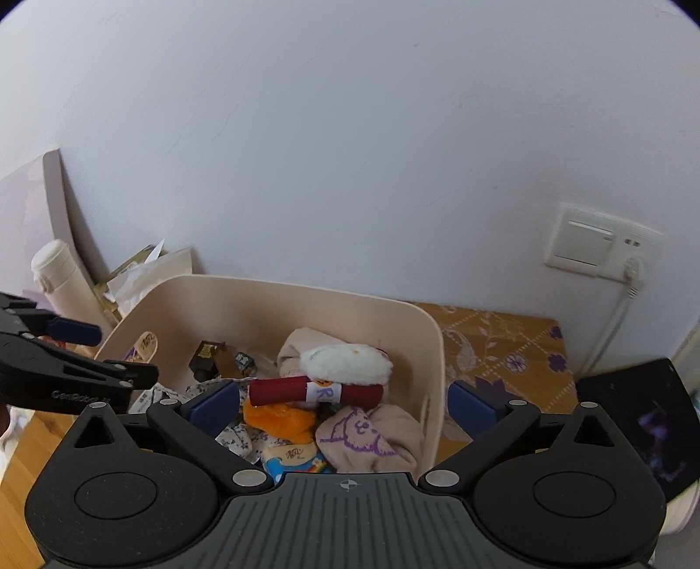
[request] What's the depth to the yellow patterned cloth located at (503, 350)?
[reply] 14.5 inches
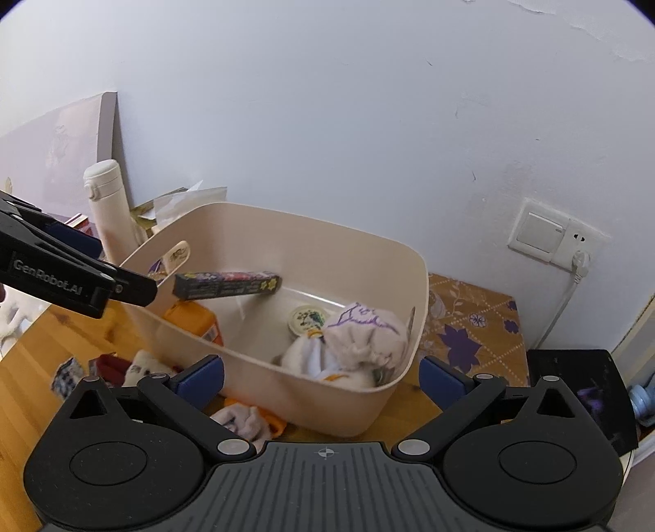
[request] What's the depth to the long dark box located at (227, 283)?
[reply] 12.4 inches
